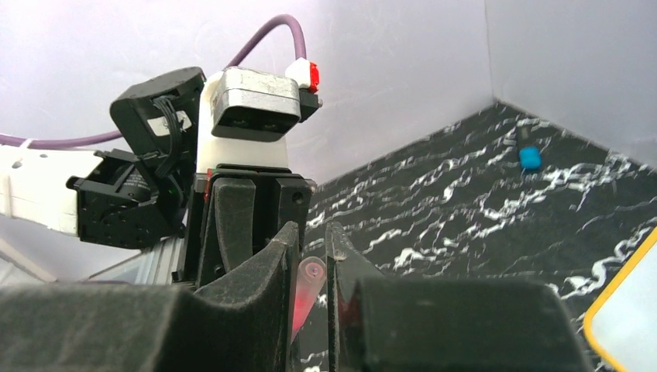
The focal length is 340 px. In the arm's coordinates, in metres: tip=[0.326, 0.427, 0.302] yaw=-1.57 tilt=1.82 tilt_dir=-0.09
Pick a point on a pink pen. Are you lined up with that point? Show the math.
Pink pen: at (311, 274)
Going straight down, the gripper lands: below the image
Gap right in the image: about -0.003 m
Gap up in the image: about -0.019 m (measured parallel to the ground, though from here the point appears above the landing spot)
Image right, in the arm's axes = (cos(yaw), sin(yaw)) = (cos(-1.57), sin(-1.57)) = (0.001, -1.000)
Image up, in the arm's axes = (-sin(yaw), cos(yaw)) = (1.000, 0.001)
Move = gap right * image right + gap up * image up = -0.003 * (0.001, -1.000) + (-0.019) * (1.000, 0.001) = (-0.019, 0.003) m
Target = tip + move = (0.326, 0.427) + (-0.019, 0.003) = (0.307, 0.430) m
Length of the move = sqrt((-0.019)^2 + 0.003^2) = 0.019 m
Lined up (within 0.02 m)? 0.019 < 0.02, so yes
